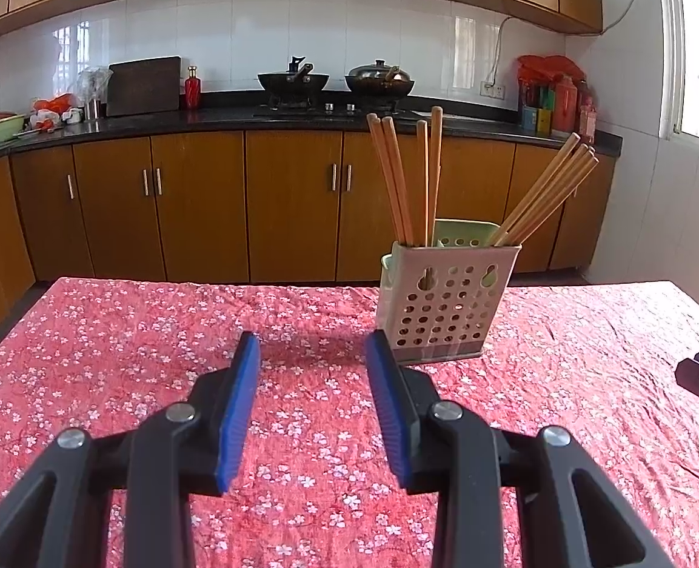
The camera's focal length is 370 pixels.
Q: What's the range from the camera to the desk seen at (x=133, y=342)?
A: 37.7 centimetres.
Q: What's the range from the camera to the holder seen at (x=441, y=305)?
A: 36.6 centimetres.
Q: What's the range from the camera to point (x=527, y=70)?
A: 173.6 centimetres.
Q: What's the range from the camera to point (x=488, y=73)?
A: 181.5 centimetres.
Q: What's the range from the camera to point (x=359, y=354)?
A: 40.8 centimetres.
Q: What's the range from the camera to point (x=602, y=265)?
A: 181.6 centimetres.
